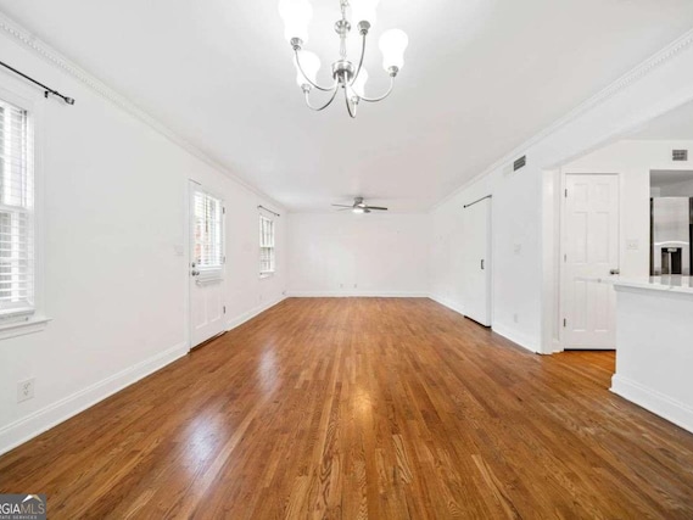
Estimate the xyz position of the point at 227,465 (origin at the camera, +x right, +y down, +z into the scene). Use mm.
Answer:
(-669, 1164, 1648)

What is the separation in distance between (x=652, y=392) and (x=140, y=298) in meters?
4.51

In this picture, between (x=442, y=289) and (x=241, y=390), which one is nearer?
(x=241, y=390)

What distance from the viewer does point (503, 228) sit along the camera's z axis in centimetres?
423

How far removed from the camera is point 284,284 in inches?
334

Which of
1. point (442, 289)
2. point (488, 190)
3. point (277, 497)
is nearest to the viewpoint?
point (277, 497)

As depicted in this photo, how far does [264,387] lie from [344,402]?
780mm

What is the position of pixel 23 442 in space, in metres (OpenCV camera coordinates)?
(-2.03, 1.15, 1.89)

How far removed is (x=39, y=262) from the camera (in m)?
2.01

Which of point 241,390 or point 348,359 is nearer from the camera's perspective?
point 241,390

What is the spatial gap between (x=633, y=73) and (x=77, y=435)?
472 centimetres

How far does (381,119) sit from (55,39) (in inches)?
96.3

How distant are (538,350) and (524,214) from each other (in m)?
1.72

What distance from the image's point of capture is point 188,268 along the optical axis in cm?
370

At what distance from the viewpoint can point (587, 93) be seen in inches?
93.6

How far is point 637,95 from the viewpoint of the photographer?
6.90 ft

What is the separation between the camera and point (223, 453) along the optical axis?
1.75 m

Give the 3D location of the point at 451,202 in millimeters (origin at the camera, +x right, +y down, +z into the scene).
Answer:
(2497, -1355, 6663)

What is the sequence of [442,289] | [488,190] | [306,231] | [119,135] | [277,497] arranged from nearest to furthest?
[277,497]
[119,135]
[488,190]
[442,289]
[306,231]

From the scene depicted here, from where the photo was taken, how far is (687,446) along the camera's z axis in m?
1.70

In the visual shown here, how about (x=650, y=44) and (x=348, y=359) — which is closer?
(x=650, y=44)

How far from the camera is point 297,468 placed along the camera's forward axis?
1604mm

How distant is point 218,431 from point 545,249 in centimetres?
374
